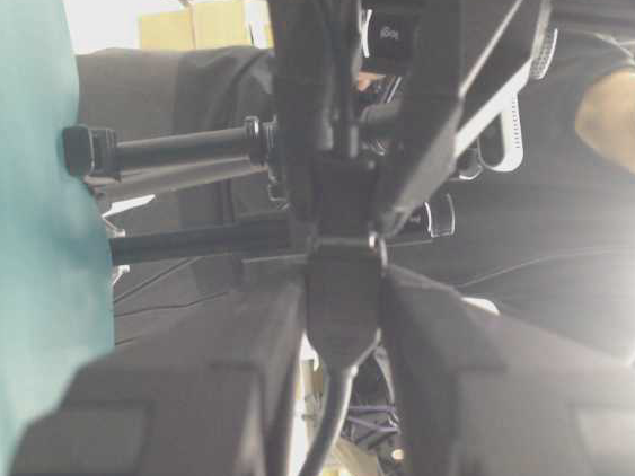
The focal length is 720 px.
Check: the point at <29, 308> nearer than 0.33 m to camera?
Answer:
no
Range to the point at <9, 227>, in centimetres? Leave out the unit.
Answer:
41.0
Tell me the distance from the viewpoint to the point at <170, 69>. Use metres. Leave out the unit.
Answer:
1.341
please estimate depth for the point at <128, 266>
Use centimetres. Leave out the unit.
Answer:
53.1
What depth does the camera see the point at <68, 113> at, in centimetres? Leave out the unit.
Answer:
51.5
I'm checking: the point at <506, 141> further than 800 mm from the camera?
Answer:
no
